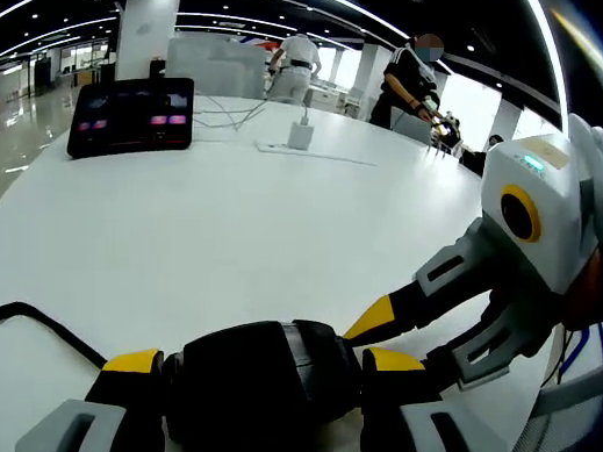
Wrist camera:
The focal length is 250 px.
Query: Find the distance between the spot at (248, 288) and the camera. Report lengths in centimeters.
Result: 19.9
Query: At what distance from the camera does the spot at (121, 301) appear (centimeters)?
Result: 14.2
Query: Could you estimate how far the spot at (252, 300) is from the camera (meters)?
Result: 0.191
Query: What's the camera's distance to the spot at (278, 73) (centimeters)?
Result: 242.4
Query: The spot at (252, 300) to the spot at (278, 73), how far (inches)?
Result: 113.3
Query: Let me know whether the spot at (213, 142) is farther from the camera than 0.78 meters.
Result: nope
